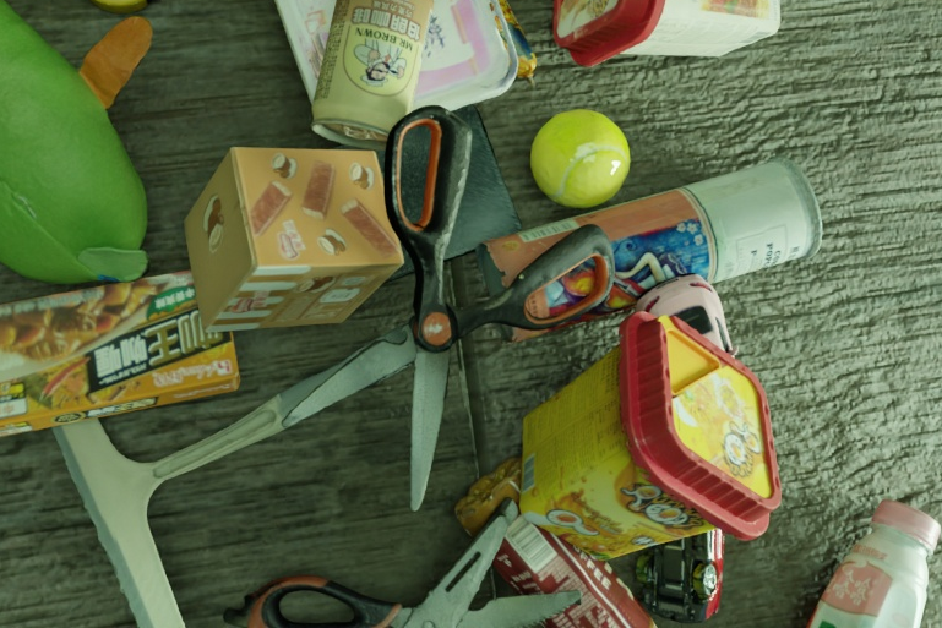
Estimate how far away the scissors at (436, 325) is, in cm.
63.7
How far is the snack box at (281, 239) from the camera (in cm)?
66.8
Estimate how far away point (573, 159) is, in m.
0.706
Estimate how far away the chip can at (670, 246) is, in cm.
73.3
